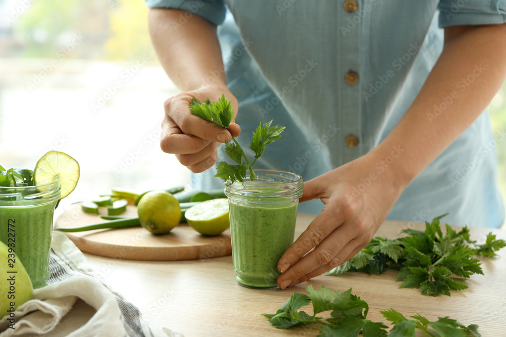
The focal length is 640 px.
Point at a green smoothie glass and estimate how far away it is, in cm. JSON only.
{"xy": [262, 224], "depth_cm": 65.1}
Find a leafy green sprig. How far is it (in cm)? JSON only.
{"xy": [234, 147], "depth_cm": 64.4}
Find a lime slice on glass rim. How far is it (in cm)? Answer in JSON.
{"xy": [58, 171], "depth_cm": 67.1}
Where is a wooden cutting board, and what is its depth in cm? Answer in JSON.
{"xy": [141, 240], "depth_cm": 78.1}
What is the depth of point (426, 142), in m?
0.728
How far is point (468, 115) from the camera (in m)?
0.760
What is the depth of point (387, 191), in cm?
69.7
